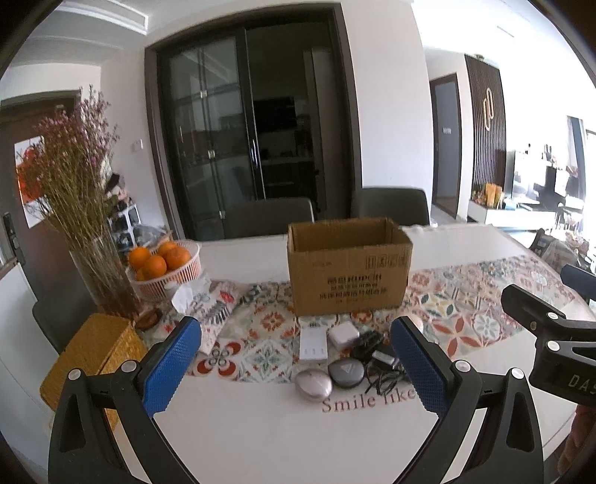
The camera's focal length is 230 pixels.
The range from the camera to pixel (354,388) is 30.1 cm.
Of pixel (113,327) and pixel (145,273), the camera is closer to pixel (113,327).
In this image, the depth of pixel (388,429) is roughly 22.7 cm.
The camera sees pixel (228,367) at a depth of 35.8 cm.
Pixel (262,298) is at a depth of 52.7 cm.
